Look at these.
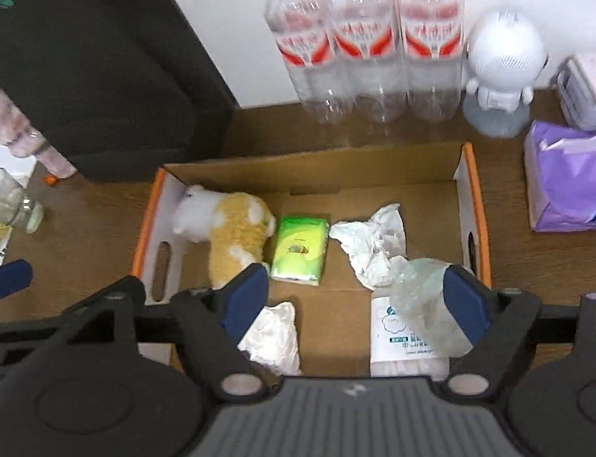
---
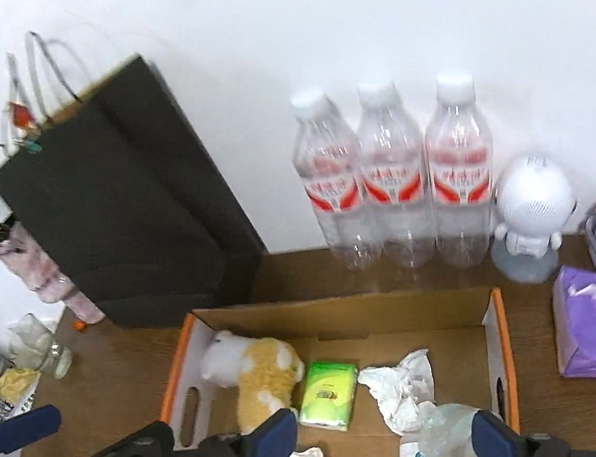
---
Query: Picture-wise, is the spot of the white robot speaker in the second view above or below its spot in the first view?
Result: below
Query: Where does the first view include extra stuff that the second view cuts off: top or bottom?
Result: bottom
